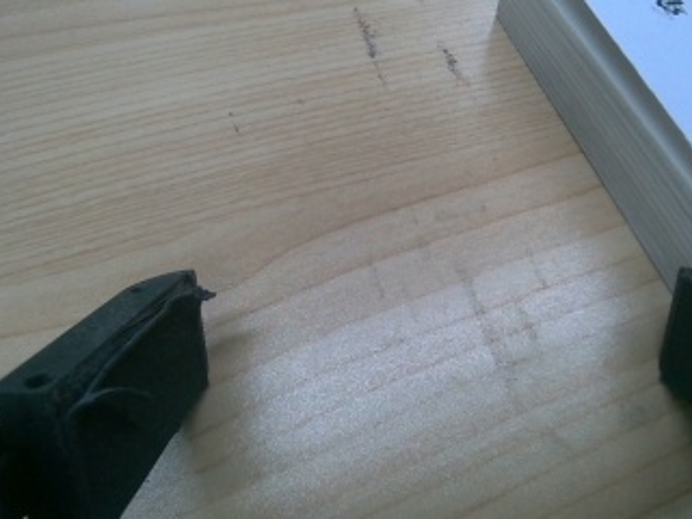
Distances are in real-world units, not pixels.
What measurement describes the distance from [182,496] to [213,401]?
0.058 feet

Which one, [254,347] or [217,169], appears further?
[217,169]

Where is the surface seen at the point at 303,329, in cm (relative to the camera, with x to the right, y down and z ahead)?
(-0.9, 1.5, 10.3)

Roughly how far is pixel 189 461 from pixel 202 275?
4.0cm

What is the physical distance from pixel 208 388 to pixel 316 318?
1.03 inches

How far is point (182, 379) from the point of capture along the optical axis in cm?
8.1

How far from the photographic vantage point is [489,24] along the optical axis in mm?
140

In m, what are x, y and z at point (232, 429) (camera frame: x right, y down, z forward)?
(-0.022, 0.034, 0.095)

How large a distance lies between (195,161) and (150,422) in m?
0.073

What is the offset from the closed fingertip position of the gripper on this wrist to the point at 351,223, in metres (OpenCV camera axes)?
(-0.017, -0.016, 0.001)

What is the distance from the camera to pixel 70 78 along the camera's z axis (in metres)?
0.143

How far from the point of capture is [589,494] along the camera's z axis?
8.3cm

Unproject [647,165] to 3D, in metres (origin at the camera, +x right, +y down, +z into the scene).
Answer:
(0.065, -0.020, 0.096)

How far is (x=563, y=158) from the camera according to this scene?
116mm

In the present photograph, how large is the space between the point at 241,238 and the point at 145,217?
0.025 m

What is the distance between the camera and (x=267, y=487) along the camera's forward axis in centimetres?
9.0

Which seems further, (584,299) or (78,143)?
(78,143)

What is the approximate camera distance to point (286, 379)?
0.098 metres

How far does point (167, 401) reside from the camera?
77 mm

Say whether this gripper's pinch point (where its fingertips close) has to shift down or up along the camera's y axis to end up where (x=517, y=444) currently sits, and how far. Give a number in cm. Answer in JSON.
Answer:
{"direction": "down", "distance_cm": 2.8}

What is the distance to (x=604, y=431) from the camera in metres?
0.088

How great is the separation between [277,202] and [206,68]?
53 mm

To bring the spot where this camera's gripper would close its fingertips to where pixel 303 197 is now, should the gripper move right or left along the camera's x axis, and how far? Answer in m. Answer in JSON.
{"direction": "left", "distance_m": 0.029}

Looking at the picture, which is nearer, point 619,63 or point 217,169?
point 619,63

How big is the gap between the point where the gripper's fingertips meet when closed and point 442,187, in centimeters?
2.6
